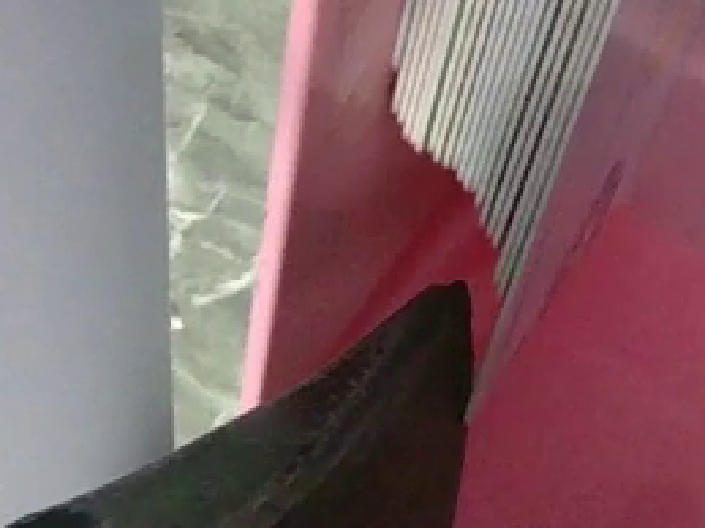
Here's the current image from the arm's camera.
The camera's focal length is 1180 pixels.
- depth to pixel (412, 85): 4.5 in.
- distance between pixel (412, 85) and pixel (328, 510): 1.7 in.
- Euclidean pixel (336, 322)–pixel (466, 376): 0.7 in.
